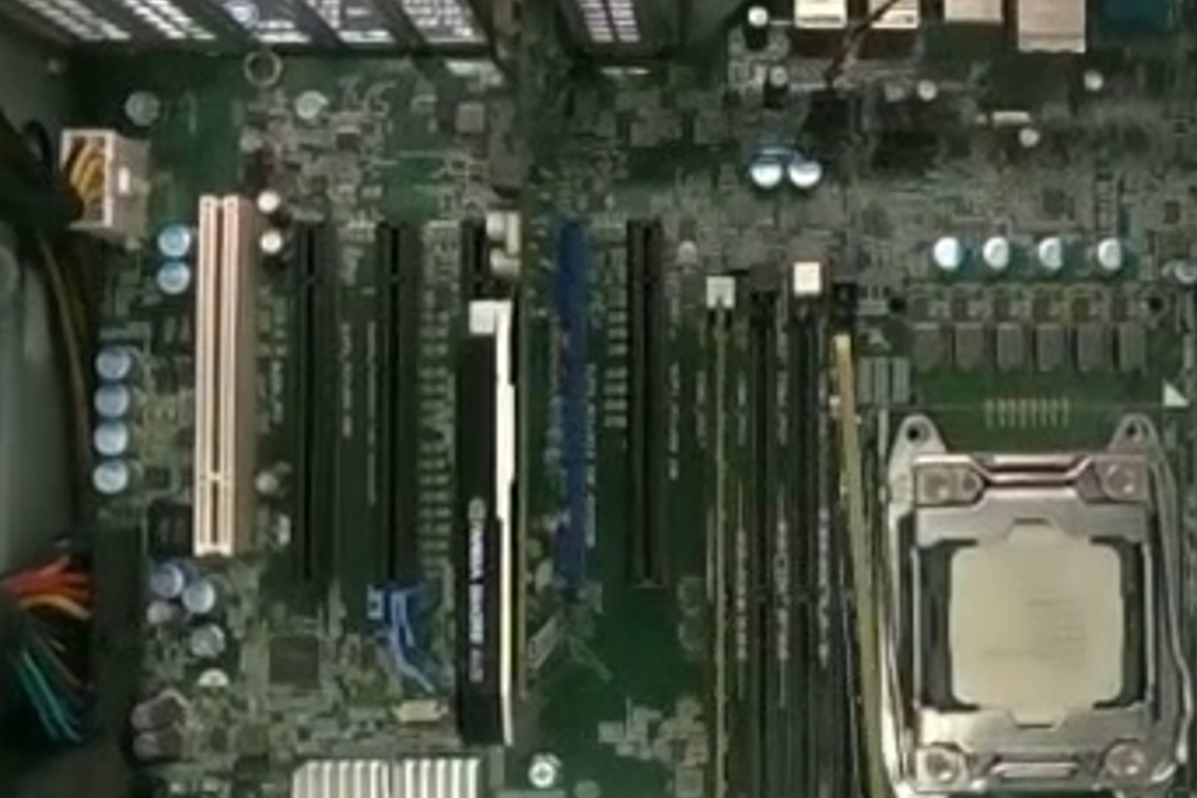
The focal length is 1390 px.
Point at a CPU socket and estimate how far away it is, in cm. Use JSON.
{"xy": [1034, 638], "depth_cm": 34.2}
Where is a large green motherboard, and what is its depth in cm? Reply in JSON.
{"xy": [449, 771], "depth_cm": 33.3}
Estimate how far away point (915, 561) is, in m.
0.34
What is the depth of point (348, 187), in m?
0.35
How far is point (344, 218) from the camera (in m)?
0.35
